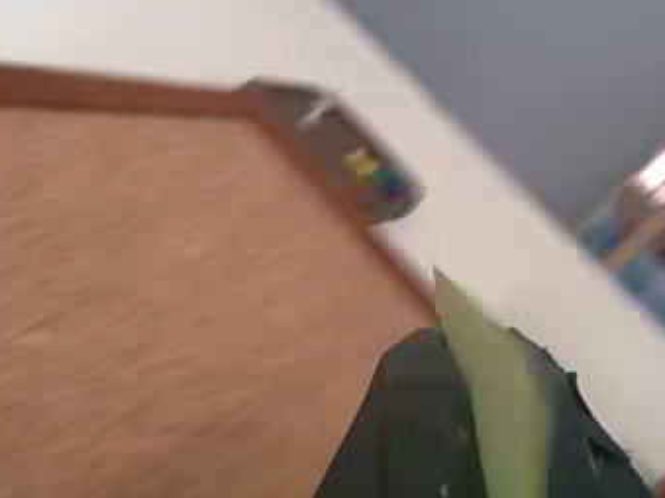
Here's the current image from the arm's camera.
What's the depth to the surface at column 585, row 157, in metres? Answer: Seen from the camera, the surface at column 585, row 157 lies at a depth of 0.801 metres.
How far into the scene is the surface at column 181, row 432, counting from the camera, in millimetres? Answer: The distance between the lens and the surface at column 181, row 432 is 180 millimetres.
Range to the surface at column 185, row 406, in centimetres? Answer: Relative to the camera, the surface at column 185, row 406 sits at a depth of 18.7 centimetres.
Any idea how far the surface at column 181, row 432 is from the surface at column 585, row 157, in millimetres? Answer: A straight line from the surface at column 181, row 432 to the surface at column 585, row 157 would be 704 millimetres long.
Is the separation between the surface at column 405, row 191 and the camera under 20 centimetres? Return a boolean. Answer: False
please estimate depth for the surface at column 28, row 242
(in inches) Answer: The z-distance from the camera to the surface at column 28, row 242 is 7.8 inches.
